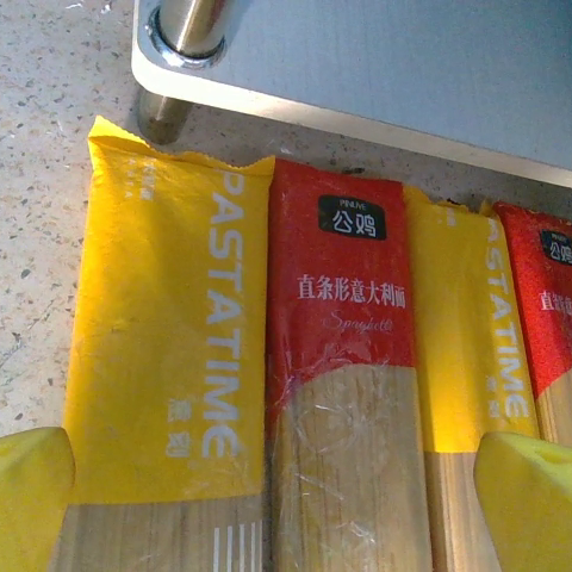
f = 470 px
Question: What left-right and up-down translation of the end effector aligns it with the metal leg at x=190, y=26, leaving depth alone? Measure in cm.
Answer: left 3.1 centimeters and up 8.1 centimeters

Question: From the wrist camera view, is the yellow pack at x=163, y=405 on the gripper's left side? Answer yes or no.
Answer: yes

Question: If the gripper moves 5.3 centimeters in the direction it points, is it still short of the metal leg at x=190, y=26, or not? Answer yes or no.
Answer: yes

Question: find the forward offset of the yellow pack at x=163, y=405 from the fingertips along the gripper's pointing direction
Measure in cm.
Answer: 7.2 centimeters

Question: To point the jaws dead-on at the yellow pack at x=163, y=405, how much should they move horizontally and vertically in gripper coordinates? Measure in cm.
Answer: left 4.2 centimeters and down 5.2 centimeters

